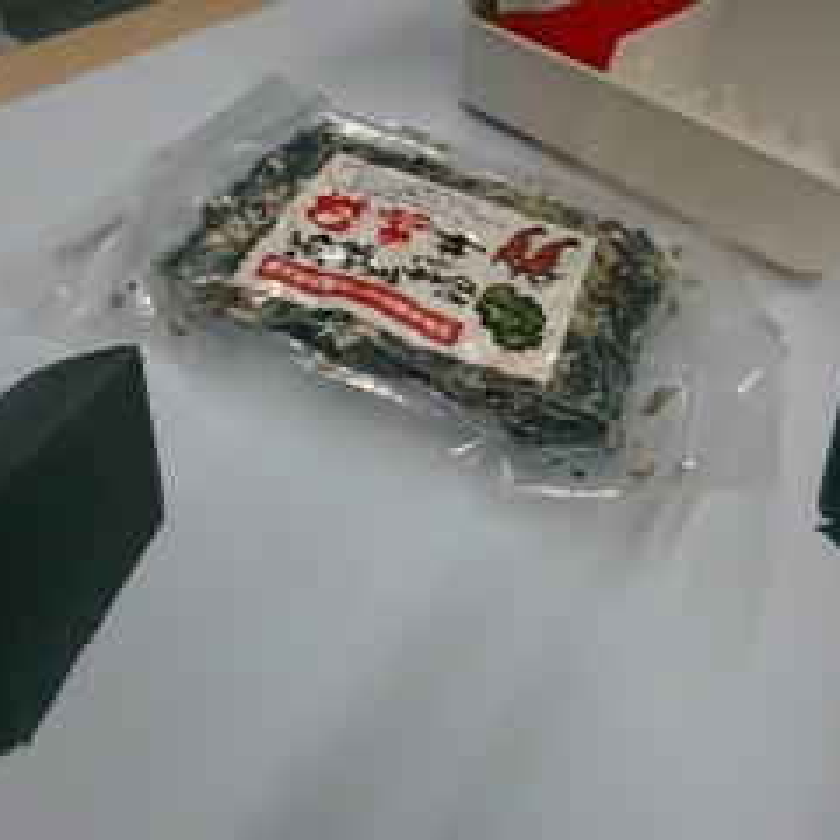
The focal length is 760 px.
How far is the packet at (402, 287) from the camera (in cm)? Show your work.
Actual span ≈ 28.1 cm
Endpoints: (121, 186), (776, 423)
Span in the image = sqrt((776 - 121)^2 + (423 - 186)^2) = 697 px
Depth = focal length * actual span / span in the image = 760 * 28.1 / 697 = 30.6 cm
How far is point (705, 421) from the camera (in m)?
0.278
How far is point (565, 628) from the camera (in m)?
0.220
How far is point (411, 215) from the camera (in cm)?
31.0
